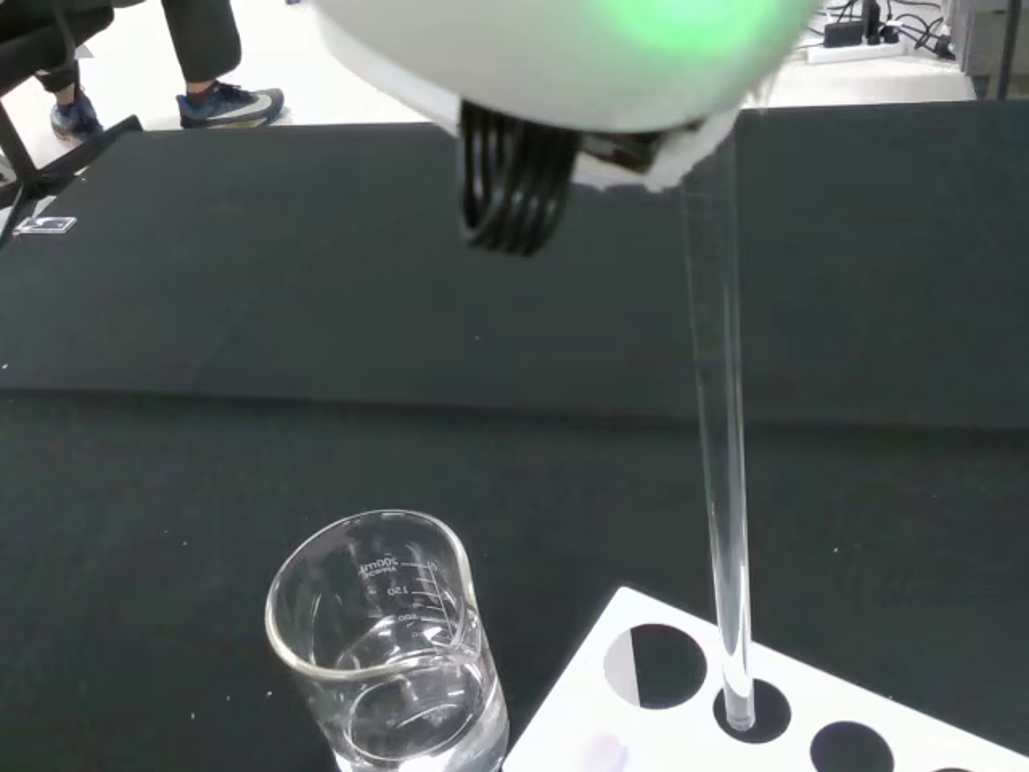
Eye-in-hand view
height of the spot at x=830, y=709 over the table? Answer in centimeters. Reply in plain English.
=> It's 8.8 cm up.
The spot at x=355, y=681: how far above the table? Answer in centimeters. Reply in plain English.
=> Its height is 9.4 cm.
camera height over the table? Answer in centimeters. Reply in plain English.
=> The camera is at 34.6 cm.
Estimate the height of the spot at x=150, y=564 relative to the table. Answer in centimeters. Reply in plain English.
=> Its height is 0.0 cm.
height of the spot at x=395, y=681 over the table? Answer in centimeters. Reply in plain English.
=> Its height is 8.9 cm.
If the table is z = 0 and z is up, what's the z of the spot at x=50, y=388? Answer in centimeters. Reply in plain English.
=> It's 0.0 cm up.
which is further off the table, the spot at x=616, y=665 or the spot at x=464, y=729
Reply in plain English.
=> The spot at x=616, y=665 is higher.
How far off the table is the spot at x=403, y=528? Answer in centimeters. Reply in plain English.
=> It's 8.9 cm up.
